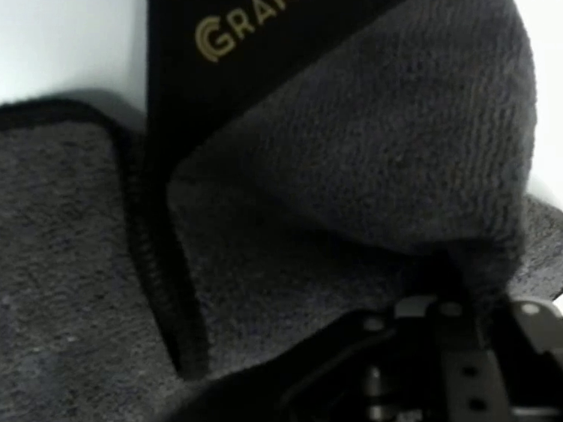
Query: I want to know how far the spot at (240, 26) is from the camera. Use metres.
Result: 0.141 m.
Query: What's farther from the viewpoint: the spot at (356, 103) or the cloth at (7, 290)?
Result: The cloth at (7, 290).
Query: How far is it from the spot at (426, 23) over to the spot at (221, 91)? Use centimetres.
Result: 5.4 cm.
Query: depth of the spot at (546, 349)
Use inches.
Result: 3.9 in.
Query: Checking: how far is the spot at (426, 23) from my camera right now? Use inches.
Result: 5.1 in.
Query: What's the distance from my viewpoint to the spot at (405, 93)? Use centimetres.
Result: 13.0 cm.
